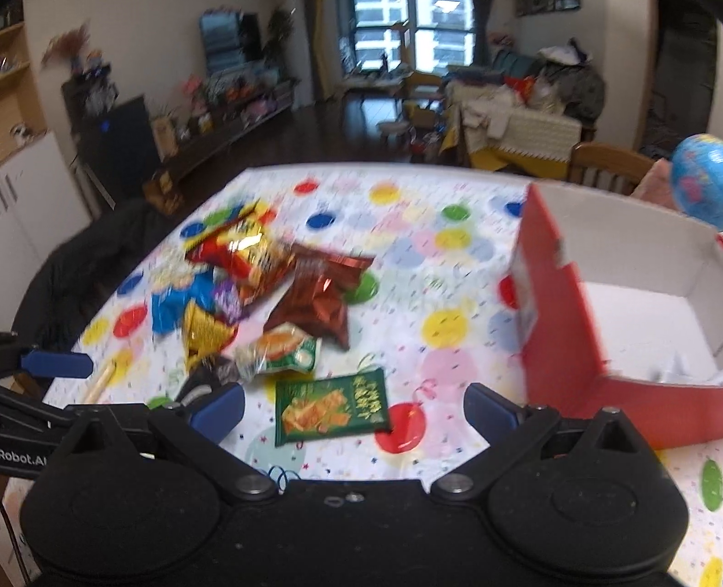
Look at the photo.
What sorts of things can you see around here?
There are several shiny snack packets, a red and white box, a balloon-like ball, a wooden chair and a window in the background.
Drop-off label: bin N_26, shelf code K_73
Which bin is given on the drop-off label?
The drop-off label gives bin N_26.
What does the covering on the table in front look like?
It is a white covering with colourful dots on it.
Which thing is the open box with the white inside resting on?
It is resting on the table with the dotted covering.
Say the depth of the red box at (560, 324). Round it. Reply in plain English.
Measured from the camera, the red box at (560, 324) is 19 centimetres away.
